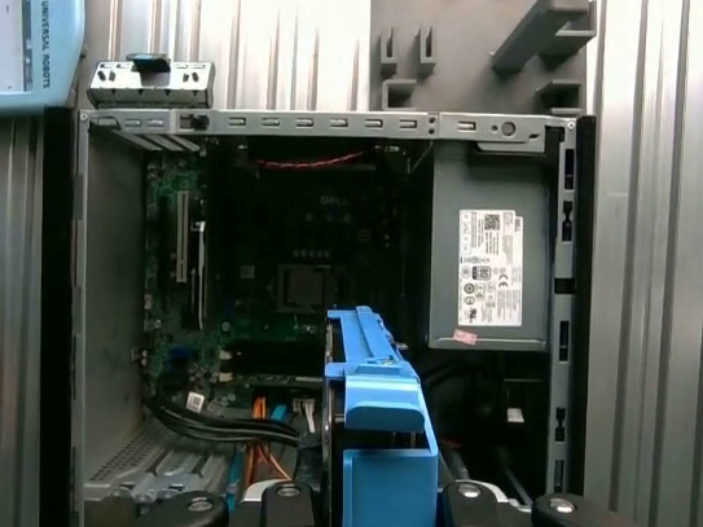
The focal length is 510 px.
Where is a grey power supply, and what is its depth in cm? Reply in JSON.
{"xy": [493, 251], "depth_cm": 34.1}
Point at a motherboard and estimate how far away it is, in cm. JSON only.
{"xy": [293, 259], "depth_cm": 48.2}
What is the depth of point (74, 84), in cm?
48.4
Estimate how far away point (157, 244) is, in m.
0.486
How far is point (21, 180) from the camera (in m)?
0.508
